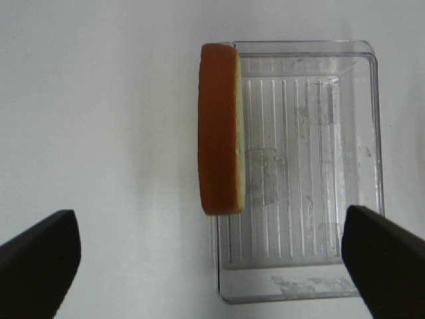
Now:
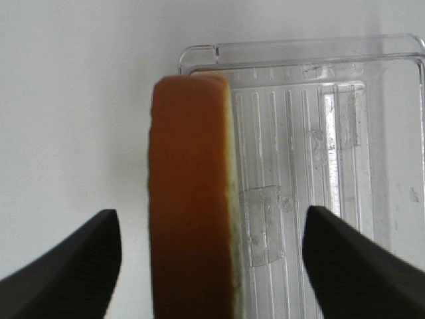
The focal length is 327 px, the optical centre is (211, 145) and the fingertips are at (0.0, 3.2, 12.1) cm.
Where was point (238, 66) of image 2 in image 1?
[248, 55]
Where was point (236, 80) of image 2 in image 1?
[247, 69]
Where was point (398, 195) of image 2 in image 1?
[359, 155]
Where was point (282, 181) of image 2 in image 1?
[277, 145]
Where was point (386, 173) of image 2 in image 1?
[352, 141]
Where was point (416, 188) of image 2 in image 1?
[369, 147]
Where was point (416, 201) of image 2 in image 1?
[369, 156]
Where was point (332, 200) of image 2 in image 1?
[313, 161]
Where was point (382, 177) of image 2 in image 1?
[351, 146]
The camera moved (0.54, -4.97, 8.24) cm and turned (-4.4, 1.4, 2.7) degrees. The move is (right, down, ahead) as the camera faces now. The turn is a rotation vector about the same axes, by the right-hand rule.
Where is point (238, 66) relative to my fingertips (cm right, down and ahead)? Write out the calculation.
Same point in image 1: (248, 55)
Lens distortion: small
Corrected for the turn = (248, 55) rotated by (4.4, -1.4, -2.7) degrees = (236, 26)
Shift in y = 26 - 66 = -40 px
Pixels from centre = 26 - 145 = -119 px
Depth = (focal length · move down - pixels from centre · move ahead) / shift = (327 · (-4.97) - (-119) · 8.24) / (-40) = (-1625.19 - (-980.56)) / (-40) = -644.63 / (-40) = 16.1 cm
Right of the camera = (x - centre x) · depth / focal length = (238 - 211) · 16.1 / 327 = 1.3 cm
Down from the camera = (y - centre y) · depth / focal length = (66 - 145) · 16.1 / 327 = -3.9 cm
Offset = (right, down, depth) - fingertips = (1.3, -3.9, 16.1) - (0.0, 3.2, 12.1) = (1.3, -7.1, 4.0) cm
Is that point where the fingertips would close? no
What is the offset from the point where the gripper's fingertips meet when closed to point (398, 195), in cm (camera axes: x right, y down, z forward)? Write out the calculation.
Same point in image 1: (359, 155)
Lens distortion: small
Corrected for the turn = (359, 155) rotated by (4.4, -1.4, -2.7) degrees = (349, 123)
Shift in y = 123 - 195 = -72 px
Pixels from centre = 123 - 145 = -22 px
Depth = (focal length · move down - pixels from centre · move ahead) / shift = (327 · (-4.97) - (-22) · 8.24) / (-72) = (-1625.19 - (-181.28)) / (-72) = -1443.91 / (-72) = 20.1 cm
Right of the camera = (x - centre x) · depth / focal length = (398 - 211) · 20.1 / 327 = 11.5 cm
Down from the camera = (y - centre y) · depth / focal length = (195 - 145) · 20.1 / 327 = 3.1 cm
Offset = (right, down, depth) - fingertips = (11.5, 3.1, 20.1) - (0.0, 3.2, 12.1) = (11.5, -0.1, 8.0) cm
Is that point where the fingertips would close? no
